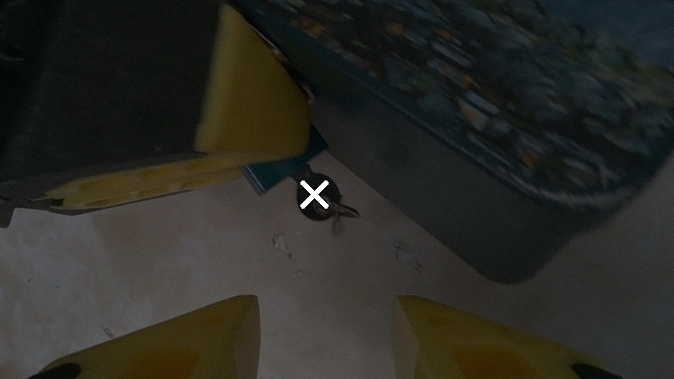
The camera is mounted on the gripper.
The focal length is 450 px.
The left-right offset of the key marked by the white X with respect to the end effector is 0.3 centimeters to the left.
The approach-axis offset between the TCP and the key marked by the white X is 4.0 centimeters.
